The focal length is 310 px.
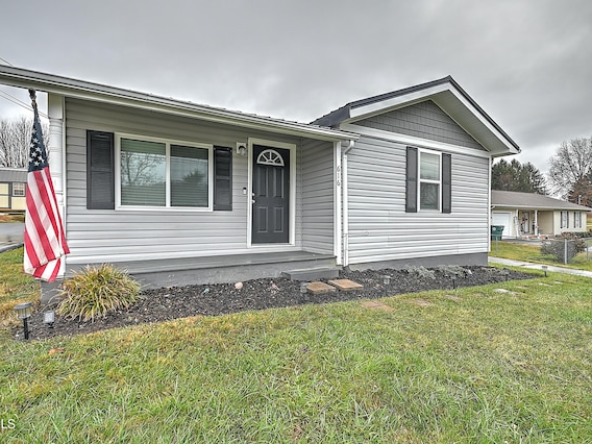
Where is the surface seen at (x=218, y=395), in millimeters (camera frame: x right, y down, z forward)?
(-453, 1010, 1795)

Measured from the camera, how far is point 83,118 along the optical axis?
4235 mm

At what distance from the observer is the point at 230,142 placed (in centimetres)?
533

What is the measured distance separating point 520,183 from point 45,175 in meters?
42.6

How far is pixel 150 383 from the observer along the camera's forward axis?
191cm

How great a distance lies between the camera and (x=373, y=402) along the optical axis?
5.83 feet

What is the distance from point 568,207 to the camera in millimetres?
24159

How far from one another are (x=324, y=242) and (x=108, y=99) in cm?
381

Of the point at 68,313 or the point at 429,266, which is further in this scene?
the point at 429,266

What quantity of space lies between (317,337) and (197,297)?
183 centimetres

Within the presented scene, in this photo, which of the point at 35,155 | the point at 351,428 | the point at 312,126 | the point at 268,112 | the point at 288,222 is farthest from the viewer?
the point at 268,112

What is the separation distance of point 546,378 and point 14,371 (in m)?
3.54

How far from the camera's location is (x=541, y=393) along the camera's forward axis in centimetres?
189

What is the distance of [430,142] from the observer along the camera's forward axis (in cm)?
667

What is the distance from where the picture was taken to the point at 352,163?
5676mm

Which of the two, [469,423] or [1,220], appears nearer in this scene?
[469,423]

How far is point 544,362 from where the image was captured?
2.31 metres

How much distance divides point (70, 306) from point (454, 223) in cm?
722

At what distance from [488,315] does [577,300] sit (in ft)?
5.89

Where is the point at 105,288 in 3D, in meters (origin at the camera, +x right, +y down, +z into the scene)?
(-1.98, 0.69, 3.21)

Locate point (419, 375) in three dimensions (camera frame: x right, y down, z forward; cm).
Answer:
(82, 102, 205)

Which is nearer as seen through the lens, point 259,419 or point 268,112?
point 259,419

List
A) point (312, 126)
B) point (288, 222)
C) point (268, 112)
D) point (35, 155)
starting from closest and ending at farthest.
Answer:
point (35, 155) → point (312, 126) → point (288, 222) → point (268, 112)
